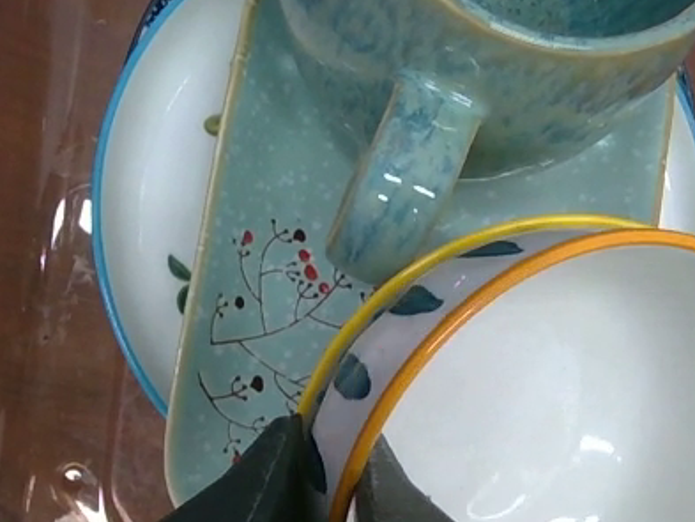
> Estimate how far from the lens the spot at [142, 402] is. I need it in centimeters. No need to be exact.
26 cm
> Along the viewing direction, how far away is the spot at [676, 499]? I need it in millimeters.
155 mm
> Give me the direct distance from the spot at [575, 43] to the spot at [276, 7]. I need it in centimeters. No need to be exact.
10 cm
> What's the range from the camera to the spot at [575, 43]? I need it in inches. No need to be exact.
5 in
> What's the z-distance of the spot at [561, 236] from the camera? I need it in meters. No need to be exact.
0.13 m
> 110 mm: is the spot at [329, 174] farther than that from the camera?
yes
